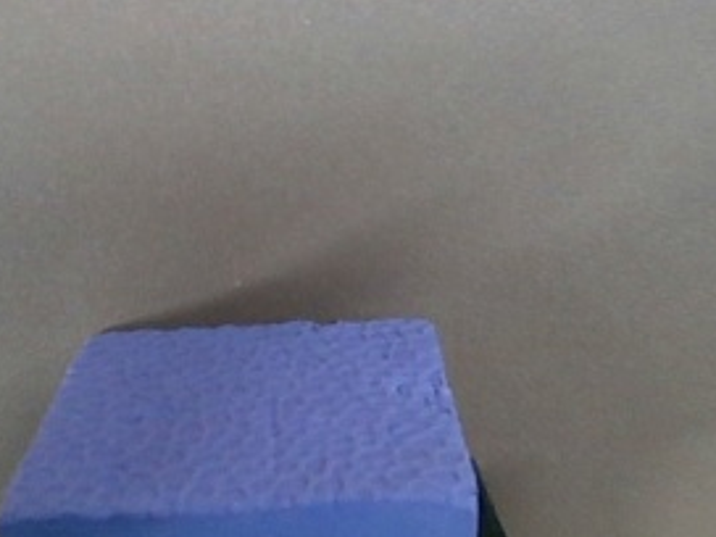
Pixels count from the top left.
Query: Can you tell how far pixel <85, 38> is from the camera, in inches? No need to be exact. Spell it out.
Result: Six inches
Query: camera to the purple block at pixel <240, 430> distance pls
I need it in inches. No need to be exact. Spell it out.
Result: Five inches
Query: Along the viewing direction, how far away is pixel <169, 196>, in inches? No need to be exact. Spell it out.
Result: Seven inches
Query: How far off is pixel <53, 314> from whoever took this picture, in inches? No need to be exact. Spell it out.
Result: Seven inches
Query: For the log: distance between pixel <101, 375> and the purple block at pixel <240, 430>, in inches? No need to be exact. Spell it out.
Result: One inch
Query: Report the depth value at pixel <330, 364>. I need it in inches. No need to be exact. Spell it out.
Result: Six inches
